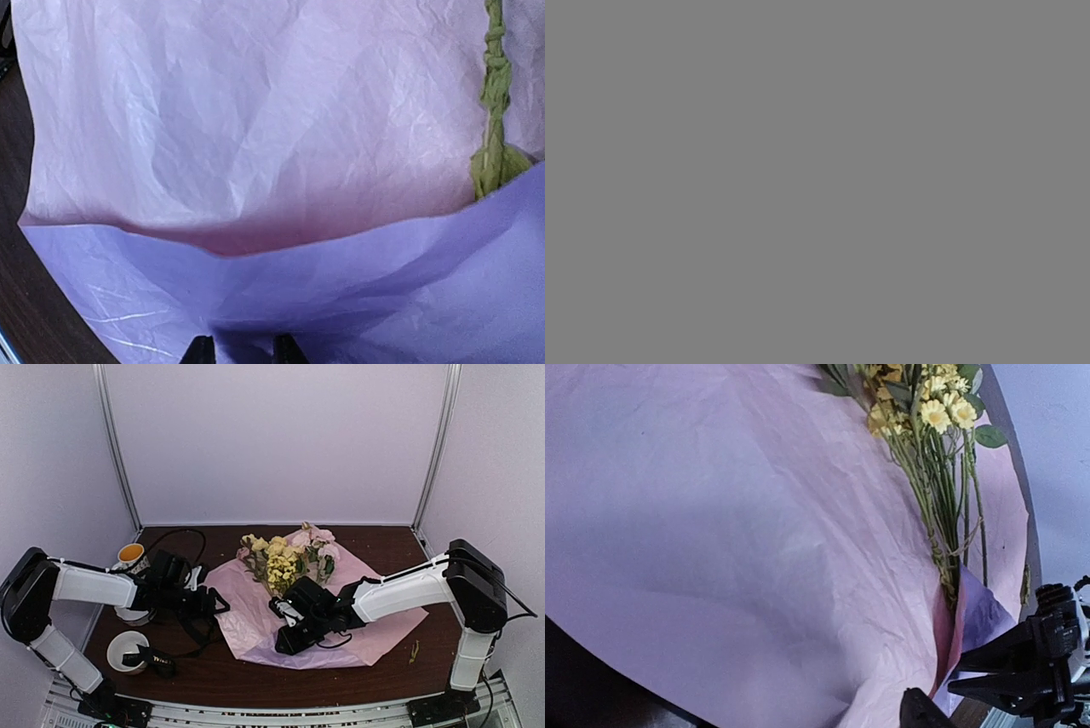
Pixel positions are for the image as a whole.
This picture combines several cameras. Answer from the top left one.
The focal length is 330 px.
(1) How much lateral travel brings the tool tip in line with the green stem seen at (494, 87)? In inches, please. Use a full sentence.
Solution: The left/right gap between the gripper fingers and the green stem seen at (494, 87) measures 2.8 in to the right.
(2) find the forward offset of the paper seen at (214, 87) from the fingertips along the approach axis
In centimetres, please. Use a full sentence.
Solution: The gripper's remaining advance to be level with the paper seen at (214, 87) is 4.7 cm.
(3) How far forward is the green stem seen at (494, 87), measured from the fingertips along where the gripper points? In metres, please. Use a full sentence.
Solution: Moving straight along its axis, the tool tip reaches the level of the green stem seen at (494, 87) after 0.014 m.
